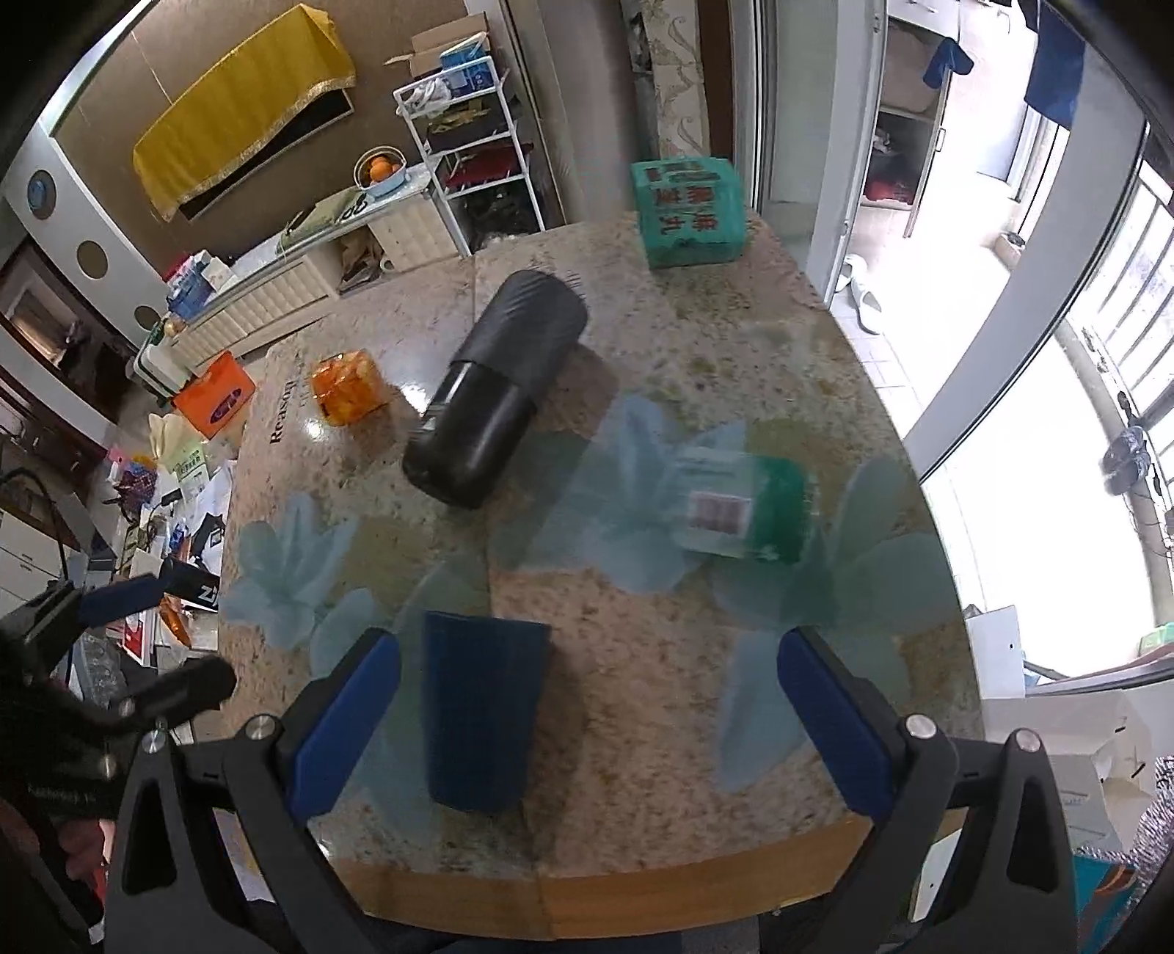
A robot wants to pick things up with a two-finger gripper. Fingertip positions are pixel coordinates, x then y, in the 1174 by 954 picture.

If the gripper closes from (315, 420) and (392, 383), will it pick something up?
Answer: Yes

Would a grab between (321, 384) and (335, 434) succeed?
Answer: Yes

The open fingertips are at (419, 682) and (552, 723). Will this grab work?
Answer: Yes

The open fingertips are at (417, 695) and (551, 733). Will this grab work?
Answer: Yes

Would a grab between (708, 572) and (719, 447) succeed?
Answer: Yes

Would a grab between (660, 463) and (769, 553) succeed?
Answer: No

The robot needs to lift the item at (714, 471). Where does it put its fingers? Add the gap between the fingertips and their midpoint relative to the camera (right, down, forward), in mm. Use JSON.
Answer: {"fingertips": [[724, 583], [751, 448]], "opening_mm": 89, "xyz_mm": [88, 7, 259]}

